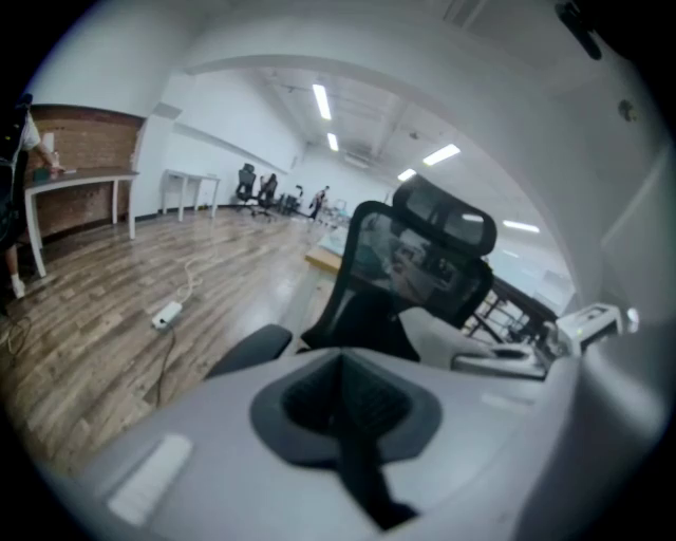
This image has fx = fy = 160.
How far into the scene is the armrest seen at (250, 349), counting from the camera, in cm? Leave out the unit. 28.2
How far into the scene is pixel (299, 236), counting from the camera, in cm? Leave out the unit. 349.4
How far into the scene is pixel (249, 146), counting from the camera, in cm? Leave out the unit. 277.2
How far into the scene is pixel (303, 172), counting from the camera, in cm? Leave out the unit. 540.4
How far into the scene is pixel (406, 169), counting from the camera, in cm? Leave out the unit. 452.3
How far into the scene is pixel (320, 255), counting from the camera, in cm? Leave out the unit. 57.7
